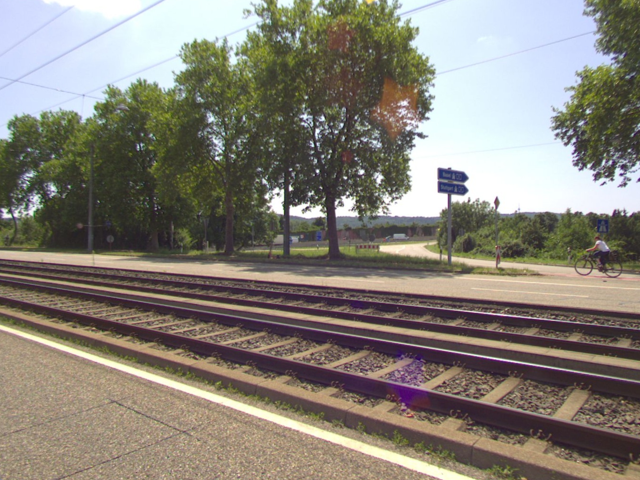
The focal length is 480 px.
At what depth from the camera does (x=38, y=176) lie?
219ft

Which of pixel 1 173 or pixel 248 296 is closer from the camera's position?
pixel 248 296

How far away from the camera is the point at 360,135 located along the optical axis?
2876cm

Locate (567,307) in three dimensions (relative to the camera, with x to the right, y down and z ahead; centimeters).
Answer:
(545, 143, 1020)

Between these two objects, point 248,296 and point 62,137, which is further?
point 62,137

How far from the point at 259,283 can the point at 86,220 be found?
49.0 meters

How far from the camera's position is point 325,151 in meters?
30.4

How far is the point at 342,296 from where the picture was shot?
11663mm

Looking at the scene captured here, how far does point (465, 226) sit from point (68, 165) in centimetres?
5840

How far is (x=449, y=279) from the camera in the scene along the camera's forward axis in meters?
18.8

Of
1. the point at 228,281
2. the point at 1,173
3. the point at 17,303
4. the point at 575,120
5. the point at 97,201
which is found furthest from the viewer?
the point at 1,173

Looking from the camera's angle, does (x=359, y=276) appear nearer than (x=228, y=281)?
No

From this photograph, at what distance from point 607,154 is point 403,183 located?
44.9 feet

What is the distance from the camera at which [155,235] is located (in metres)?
54.2

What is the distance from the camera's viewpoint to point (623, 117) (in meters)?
22.5

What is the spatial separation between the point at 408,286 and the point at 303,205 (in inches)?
554

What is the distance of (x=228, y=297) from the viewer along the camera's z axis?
1309 cm

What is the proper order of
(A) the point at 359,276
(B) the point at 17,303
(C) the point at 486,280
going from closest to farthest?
(B) the point at 17,303 → (C) the point at 486,280 → (A) the point at 359,276

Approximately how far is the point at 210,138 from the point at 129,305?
31183mm

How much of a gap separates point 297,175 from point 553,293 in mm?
23383

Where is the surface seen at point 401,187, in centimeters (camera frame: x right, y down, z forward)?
(645, -404, 3681)

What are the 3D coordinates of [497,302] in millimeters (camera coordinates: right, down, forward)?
(4204, 1442, 11053)

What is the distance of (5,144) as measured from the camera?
76300mm
